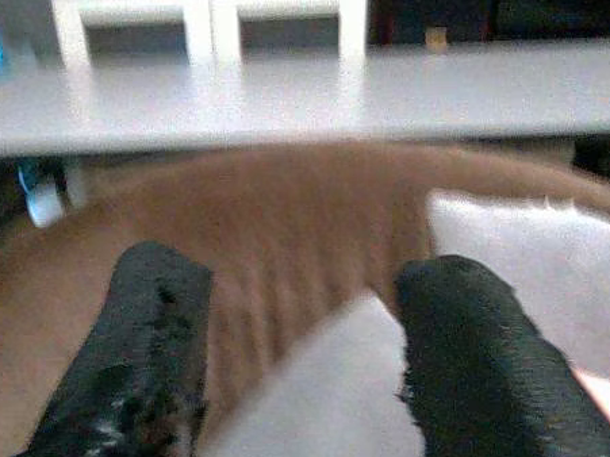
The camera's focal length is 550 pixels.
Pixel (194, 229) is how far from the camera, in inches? About 20.1 inches.
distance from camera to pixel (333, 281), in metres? Looks like 0.521 metres.
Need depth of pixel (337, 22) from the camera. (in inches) Pixel (337, 22) sits about 45.1 inches away.
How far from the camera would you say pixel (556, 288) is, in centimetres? Its depth is about 41.7 centimetres.
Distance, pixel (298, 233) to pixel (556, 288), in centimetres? I'd say 22.4 centimetres.
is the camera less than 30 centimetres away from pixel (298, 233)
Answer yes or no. no
